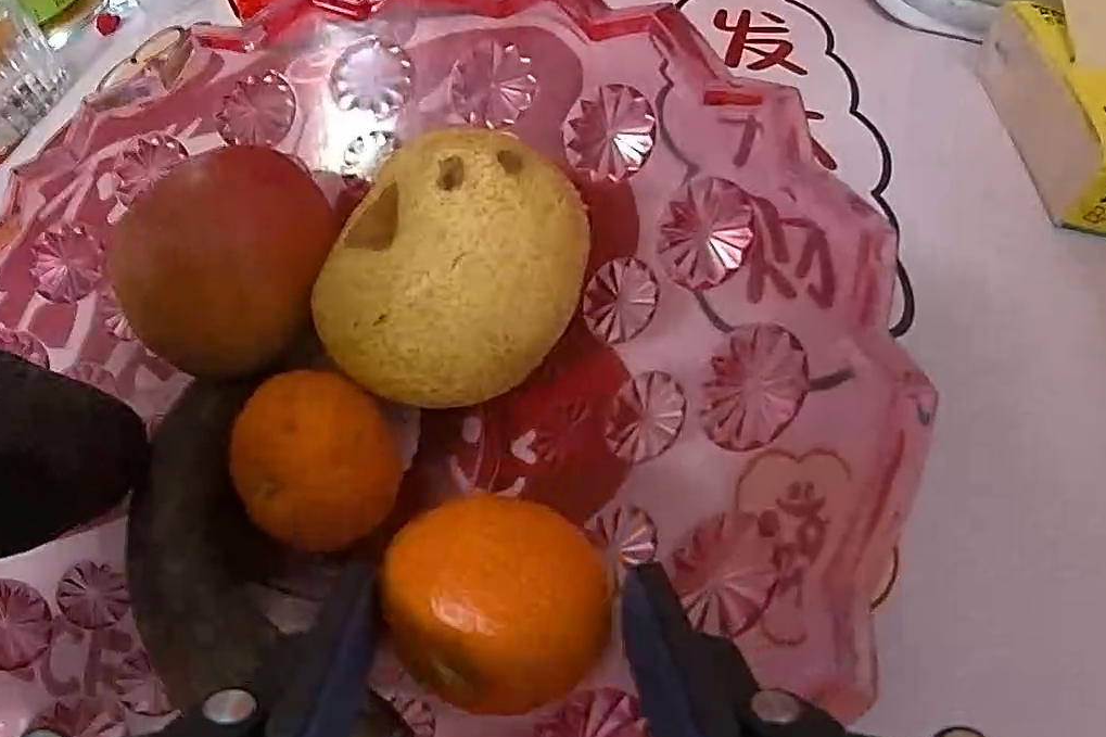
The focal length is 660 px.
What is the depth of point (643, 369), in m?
0.165
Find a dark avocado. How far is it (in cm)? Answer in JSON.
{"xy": [49, 416], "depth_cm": 13.6}
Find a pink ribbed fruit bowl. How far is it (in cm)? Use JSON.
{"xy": [778, 266], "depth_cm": 13.6}
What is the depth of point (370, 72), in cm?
19.5
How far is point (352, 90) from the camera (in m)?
0.199
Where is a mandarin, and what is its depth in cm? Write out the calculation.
Pixel: (312, 457)
Opposite edges: (232, 428), (401, 493)
Apparent size = √((401 − 232)² + (493 − 428)²) = 181 px
True size ≈ 4.4 cm
Depth = focal length × true size ÷ apparent size = 660 × 4.4 ÷ 181 = 16.0 cm
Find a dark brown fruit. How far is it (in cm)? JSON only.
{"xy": [182, 548], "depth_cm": 14.5}
